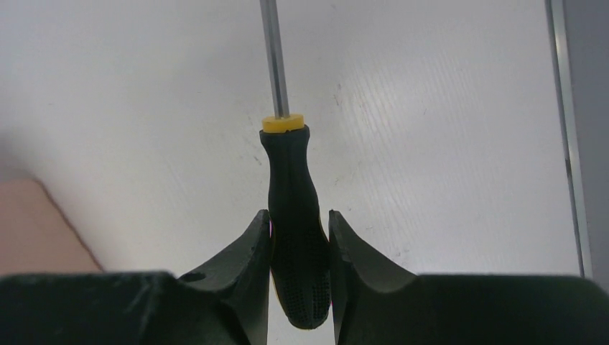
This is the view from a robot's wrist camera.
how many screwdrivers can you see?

just one

Measure the straight-line distance from the screwdriver at <294, 245> to the point at <474, 14>. (Unit: meters) Digits only.

0.283

Which has the lower depth value, the screwdriver at <294, 245> or the point at <158, 170>?

screwdriver at <294, 245>

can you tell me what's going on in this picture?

a gripper with two dark fingers is at the black handle of a screwdriver with a yellow collar, above a pale, scuffed surface.

Estimate how far from the lens the point at <224, 30> is. (Unit: meters) Digits only.

0.284

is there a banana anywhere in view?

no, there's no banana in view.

what's the real distance the point at <45, 167> to the point at <158, 170>
(Unit: meters) Digits only.

0.126

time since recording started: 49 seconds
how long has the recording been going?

49 seconds

